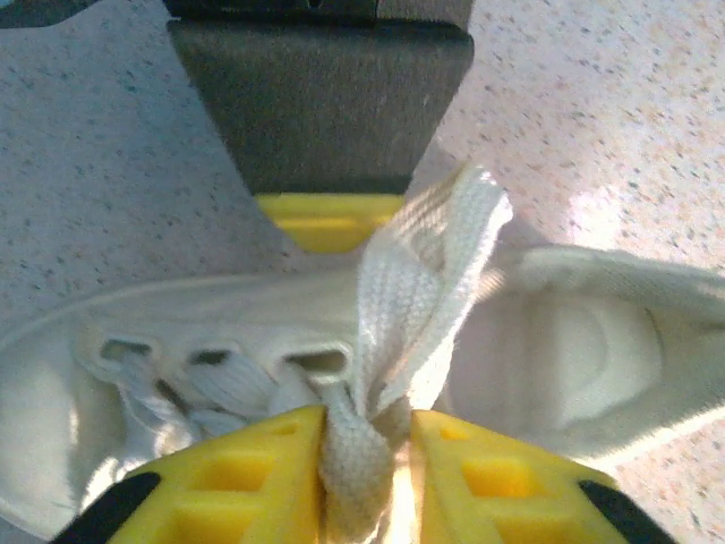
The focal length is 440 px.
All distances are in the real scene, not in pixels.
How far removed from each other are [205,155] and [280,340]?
0.130 m

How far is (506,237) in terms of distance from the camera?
19.4 cm

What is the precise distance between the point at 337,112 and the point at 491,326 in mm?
124

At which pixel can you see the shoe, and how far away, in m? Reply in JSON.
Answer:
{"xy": [589, 351], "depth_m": 0.173}

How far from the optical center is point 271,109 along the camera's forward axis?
9.0 cm

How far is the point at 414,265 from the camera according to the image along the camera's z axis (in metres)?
0.100

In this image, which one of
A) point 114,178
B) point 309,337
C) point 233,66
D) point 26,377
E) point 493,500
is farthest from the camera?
point 114,178

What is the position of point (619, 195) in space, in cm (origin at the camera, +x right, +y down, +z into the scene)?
(11.5, -3.4, 19.6)

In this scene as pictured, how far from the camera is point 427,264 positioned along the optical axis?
0.332 ft

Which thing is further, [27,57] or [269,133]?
[27,57]

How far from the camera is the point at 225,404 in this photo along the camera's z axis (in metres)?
0.115

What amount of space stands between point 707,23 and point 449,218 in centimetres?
21.4

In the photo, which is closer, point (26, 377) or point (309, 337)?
point (309, 337)

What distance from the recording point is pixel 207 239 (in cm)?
20.0

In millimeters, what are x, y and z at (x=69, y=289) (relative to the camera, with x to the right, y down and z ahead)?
(-132, 8, 197)

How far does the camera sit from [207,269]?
7.74 inches

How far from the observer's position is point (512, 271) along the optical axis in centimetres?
11.7

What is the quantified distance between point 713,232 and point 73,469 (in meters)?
0.260
